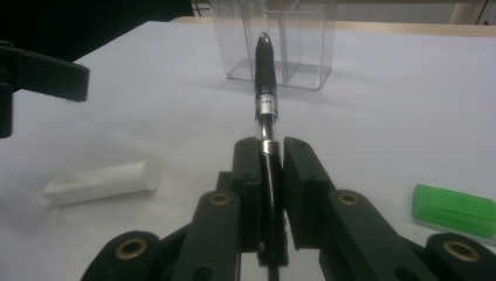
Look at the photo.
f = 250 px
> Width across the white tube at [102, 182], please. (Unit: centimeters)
about 2.4 cm
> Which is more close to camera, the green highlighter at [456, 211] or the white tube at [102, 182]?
the green highlighter
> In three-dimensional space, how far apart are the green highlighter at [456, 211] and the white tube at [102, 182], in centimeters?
about 25.2 cm
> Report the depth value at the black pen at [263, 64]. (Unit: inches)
about 5.3 in
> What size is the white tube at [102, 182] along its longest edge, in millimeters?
about 94 mm
